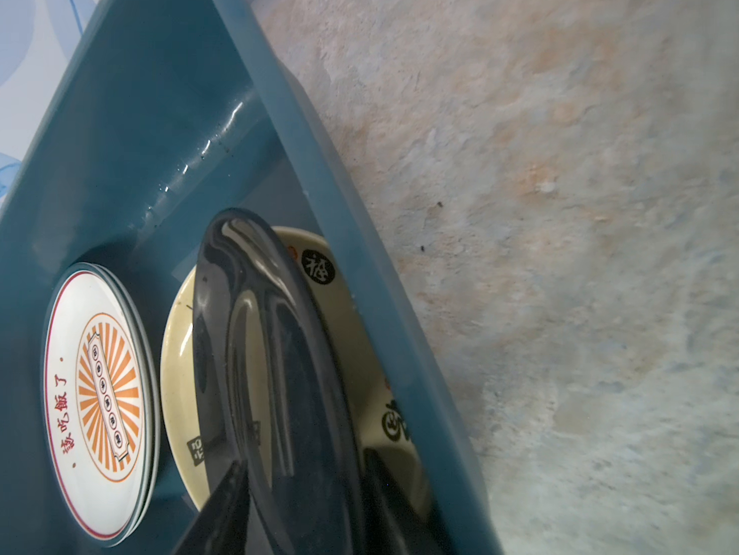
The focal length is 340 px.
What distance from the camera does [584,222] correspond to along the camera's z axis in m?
0.13

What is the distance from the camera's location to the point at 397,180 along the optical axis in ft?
0.50

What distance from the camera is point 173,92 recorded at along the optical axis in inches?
6.05

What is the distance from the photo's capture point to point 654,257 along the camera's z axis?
0.12m

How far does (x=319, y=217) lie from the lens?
7.4cm

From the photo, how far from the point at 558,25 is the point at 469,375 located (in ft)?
0.39

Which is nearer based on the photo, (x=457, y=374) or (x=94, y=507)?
(x=457, y=374)

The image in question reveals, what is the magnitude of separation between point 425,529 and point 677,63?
0.467ft

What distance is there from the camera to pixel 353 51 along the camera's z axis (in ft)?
0.53

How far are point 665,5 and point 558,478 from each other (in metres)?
0.14

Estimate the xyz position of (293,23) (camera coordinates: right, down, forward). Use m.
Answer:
(-0.041, -0.125, 0.177)

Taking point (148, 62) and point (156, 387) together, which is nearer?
point (148, 62)

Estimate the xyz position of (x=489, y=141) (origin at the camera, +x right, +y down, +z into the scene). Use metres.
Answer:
(0.044, -0.048, 0.139)

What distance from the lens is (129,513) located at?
0.628ft

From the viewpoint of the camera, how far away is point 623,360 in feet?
0.40

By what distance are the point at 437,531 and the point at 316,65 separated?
183 mm

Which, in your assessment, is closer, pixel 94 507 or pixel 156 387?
pixel 156 387
